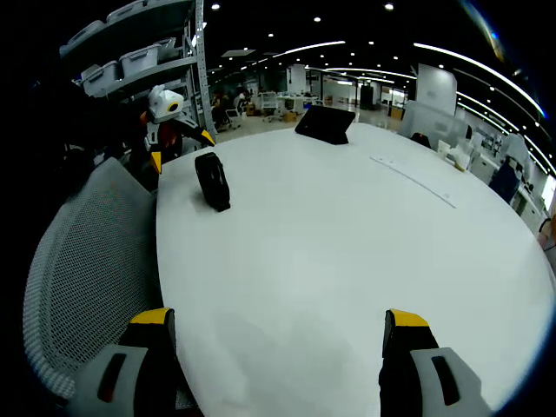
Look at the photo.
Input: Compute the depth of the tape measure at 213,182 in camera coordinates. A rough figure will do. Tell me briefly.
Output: The depth of the tape measure at 213,182 is 30 centimetres.
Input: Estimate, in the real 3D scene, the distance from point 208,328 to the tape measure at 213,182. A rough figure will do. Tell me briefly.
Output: The 3D distance between point 208,328 and the tape measure at 213,182 comes to 23 centimetres.
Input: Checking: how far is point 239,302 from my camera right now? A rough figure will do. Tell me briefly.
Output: Point 239,302 appears at a camera distance of 19 centimetres.
